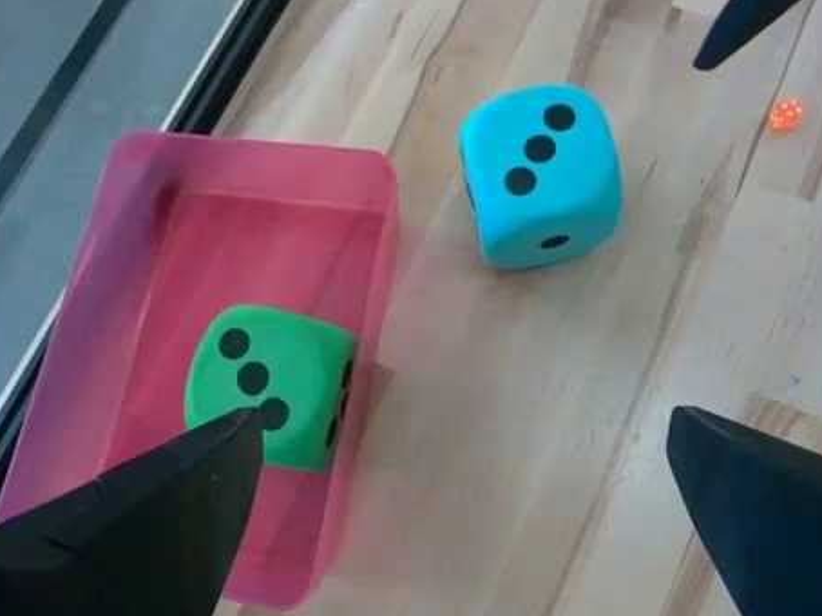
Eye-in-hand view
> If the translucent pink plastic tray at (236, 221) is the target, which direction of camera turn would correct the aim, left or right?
left
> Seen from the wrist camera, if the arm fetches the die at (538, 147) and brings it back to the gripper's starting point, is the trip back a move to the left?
yes
